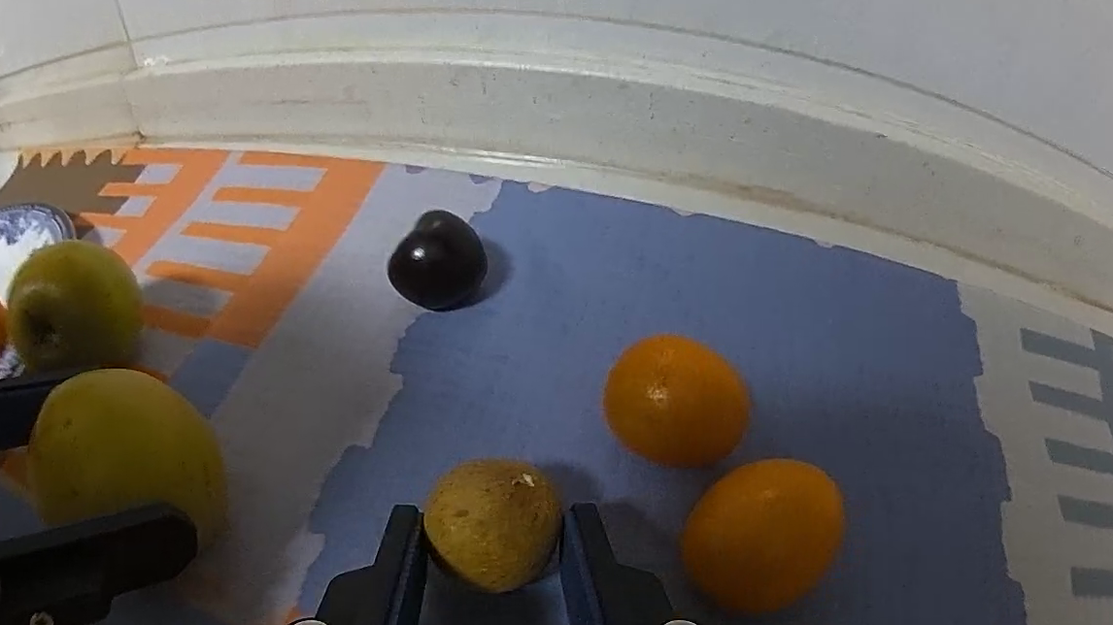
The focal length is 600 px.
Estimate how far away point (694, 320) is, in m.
0.178
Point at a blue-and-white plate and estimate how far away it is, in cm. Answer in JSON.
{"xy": [6, 229], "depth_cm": 23.3}
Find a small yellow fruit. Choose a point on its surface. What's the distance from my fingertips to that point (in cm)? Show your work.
Where the fingertips would meet: at (498, 525), depth: about 12.9 cm
Small yellow fruit: at (491, 518), depth: about 10.6 cm
Forward = object depth - fingertip depth = 10.6 - 12.9 = -2.3 cm
Right of the fingertips: about -0.1 cm
Down from the fingertips: about -0.8 cm
Total distance = sqrt(forward^2 + right^2 + down^2) = sqrt((-2.3)^2 + (-0.1)^2 + (-0.8)^2) = 2.4 cm
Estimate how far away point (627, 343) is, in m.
0.174
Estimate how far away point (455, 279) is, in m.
0.175
